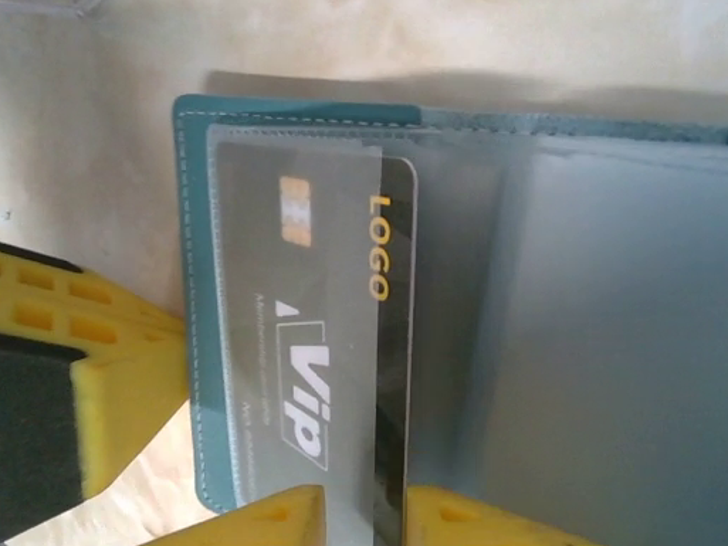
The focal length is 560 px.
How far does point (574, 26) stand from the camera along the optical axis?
7.9 centimetres

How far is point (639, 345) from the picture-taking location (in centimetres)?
8.0

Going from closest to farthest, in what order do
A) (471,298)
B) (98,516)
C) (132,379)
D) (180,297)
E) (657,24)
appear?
1. (657,24)
2. (471,298)
3. (132,379)
4. (180,297)
5. (98,516)

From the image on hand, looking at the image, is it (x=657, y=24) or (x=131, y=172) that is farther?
(x=131, y=172)

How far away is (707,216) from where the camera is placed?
0.073m

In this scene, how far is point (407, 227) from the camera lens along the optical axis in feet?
0.281

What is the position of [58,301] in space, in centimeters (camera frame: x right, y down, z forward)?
(-6.8, 0.6, 12.4)

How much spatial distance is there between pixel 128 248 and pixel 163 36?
0.058m

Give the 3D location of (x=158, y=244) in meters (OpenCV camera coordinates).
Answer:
(-0.055, -0.007, 0.148)

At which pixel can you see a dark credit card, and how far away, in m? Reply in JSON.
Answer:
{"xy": [318, 324], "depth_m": 0.100}

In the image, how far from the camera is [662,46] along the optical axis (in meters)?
0.073

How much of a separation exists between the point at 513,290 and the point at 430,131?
0.094ft

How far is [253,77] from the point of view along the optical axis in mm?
117

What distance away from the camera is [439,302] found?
0.097m

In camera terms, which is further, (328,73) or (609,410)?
(328,73)

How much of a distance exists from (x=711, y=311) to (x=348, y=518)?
0.070 metres

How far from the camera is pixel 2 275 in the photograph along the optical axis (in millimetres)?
123

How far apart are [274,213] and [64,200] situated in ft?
0.350
